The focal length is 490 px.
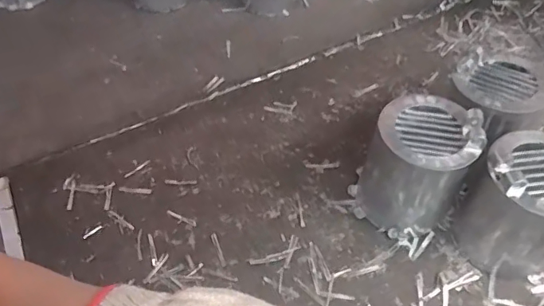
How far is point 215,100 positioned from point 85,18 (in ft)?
0.911

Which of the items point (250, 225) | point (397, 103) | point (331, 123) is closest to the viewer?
point (397, 103)

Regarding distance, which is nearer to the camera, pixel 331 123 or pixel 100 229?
pixel 100 229

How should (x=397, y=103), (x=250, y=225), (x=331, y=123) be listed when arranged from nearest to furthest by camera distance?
(x=397, y=103)
(x=250, y=225)
(x=331, y=123)

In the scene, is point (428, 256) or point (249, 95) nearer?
point (428, 256)

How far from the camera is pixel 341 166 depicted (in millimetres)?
560

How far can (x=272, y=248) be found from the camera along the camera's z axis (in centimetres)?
49.8

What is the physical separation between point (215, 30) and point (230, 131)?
7.95 inches

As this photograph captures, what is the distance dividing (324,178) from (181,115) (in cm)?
19.3

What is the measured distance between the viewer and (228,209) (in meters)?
0.522

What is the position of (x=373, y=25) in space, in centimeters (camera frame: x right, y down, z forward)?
(14.0, -17.9, 70.3)

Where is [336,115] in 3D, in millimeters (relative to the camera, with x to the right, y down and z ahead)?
(77, -46, 610)

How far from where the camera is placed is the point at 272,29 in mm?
713

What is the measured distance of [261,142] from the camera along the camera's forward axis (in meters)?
0.580

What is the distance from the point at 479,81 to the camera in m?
0.486

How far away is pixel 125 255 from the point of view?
0.483 m

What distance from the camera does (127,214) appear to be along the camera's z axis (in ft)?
1.688

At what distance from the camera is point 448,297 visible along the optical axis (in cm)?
46.8

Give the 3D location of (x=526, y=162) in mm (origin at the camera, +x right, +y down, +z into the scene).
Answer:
(204, 8, 426)

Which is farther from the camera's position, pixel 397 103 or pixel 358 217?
pixel 358 217

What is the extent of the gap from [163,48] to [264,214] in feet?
1.036

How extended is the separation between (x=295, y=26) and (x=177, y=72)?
0.612ft

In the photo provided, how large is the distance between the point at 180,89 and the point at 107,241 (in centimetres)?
22.7
